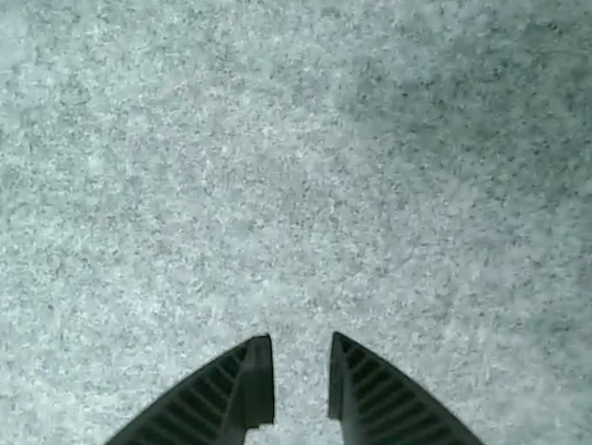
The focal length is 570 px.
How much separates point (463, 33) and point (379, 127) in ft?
0.133

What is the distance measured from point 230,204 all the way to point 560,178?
11.7cm

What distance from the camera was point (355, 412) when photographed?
0.103 m

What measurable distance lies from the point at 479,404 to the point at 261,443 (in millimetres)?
89

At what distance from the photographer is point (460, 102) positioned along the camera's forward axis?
198 millimetres

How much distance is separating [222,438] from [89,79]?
0.149 m

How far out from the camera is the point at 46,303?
223 mm

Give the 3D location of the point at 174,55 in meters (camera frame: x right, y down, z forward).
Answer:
(-0.041, -0.057, 0.201)

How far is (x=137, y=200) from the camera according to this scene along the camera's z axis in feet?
0.698

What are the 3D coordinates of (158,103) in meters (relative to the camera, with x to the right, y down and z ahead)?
(-0.048, -0.041, 0.205)

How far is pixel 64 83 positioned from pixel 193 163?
5.2 centimetres

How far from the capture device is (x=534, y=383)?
0.716 ft

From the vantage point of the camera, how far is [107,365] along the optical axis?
8.95 inches

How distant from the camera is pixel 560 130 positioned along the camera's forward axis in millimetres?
198

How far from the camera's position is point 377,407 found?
0.102 meters

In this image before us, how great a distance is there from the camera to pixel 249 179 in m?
0.209

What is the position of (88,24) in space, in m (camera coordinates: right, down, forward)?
(-0.070, -0.067, 0.201)

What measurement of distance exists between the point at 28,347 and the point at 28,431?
1.49 inches
